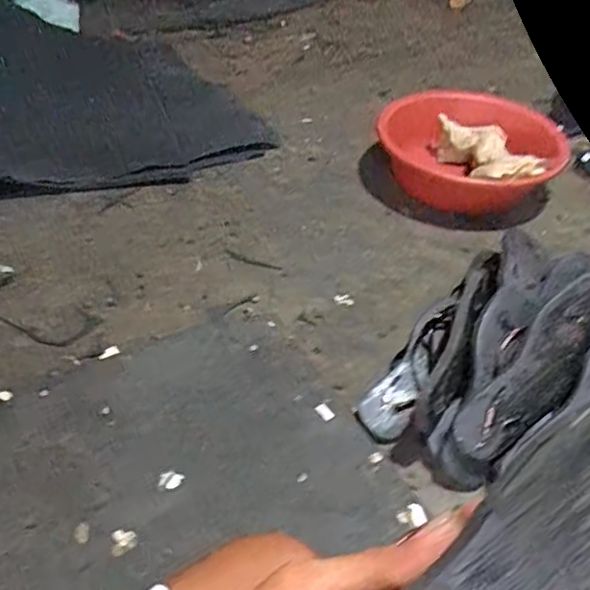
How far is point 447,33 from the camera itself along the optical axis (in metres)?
1.85

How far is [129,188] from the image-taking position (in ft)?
3.68

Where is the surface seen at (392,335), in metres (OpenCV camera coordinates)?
(0.144, 0.060, 0.885)

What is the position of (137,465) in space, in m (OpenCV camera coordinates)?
(-0.182, 0.197, 0.695)

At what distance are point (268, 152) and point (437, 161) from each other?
36.5cm

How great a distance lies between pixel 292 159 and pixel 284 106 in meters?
0.40

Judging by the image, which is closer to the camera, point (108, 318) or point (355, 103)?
point (108, 318)

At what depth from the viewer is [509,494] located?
20.0 centimetres

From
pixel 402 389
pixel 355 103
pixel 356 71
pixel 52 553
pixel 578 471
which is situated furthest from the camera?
pixel 356 71

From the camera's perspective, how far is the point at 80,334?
843mm

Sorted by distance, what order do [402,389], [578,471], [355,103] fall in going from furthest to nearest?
[355,103]
[402,389]
[578,471]

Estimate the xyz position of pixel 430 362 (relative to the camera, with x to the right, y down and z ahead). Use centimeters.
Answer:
(17.6, 8.8, 78.1)

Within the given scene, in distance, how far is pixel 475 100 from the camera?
1.23 meters

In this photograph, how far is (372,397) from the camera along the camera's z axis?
0.77 meters

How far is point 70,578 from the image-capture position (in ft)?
1.97

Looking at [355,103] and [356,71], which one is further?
[356,71]

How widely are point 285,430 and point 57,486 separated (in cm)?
26.9

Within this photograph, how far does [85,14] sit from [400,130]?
1108mm

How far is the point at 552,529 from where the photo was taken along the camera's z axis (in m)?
0.20

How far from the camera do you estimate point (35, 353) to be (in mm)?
813

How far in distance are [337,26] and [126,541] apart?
68.16 inches

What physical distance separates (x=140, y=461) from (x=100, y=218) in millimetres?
486

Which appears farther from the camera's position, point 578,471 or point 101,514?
point 101,514
